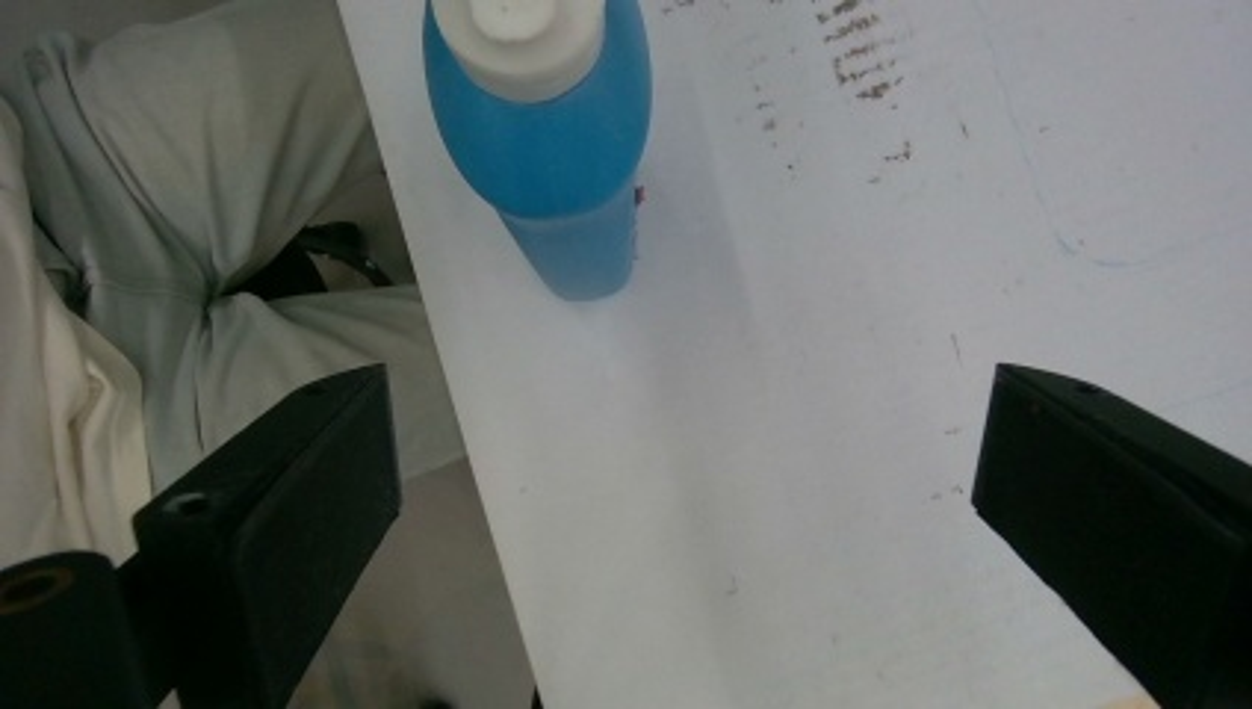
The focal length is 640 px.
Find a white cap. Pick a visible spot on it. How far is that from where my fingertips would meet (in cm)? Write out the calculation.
Where the fingertips would meet: at (675, 391), depth ≈ 11.2 cm
White cap: at (524, 42), depth ≈ 11.4 cm
Forward = object depth - fingertip depth = 11.4 - 11.2 = 0.2 cm
Right of the fingertips ≈ -2.7 cm
Down from the fingertips ≈ -6.2 cm
Distance = √(forward² + right² + down²) = √(0.2² + (-2.7)² + (-6.2)²) = 6.8 cm
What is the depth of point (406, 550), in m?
0.938
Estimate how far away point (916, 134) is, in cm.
31.4
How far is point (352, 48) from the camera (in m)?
0.313
